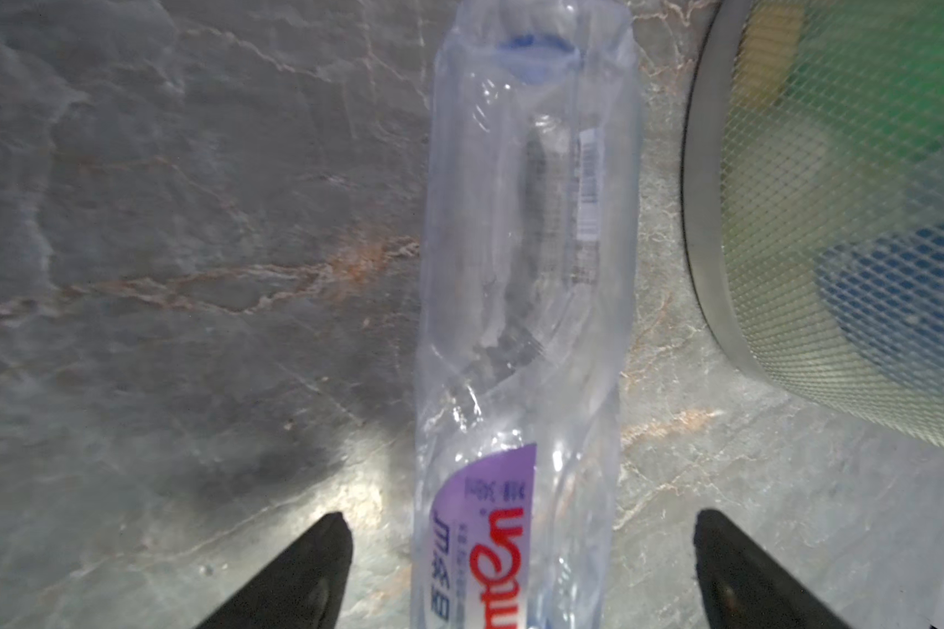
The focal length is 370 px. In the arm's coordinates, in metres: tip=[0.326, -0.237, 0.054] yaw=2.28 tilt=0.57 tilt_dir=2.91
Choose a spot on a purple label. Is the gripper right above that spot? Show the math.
Purple label: pixel (480, 511)
Going straight down, the gripper lands at: (511, 540)
Gap right in the image ≈ -0.011 m
Gap up in the image ≈ 0.016 m
Image right, in the arm's axes = (cos(yaw), sin(yaw)) = (cos(2.28), sin(2.28)) = (-0.651, 0.759)
Image up, in the arm's axes = (-sin(yaw), cos(yaw)) = (-0.759, -0.651)
Move = gap right * image right + gap up * image up = -0.011 * (-0.651, 0.759) + 0.016 * (-0.759, -0.651) = (-0.005, -0.019) m
Goal = tip + move = (0.326, -0.237) + (-0.005, -0.019) = (0.321, -0.256) m
Distance to move = sqrt((-0.005)^2 + (-0.019)^2) = 0.01965 m
Lined up (within 0.02 m)? 0.01965 < 0.02, so yes
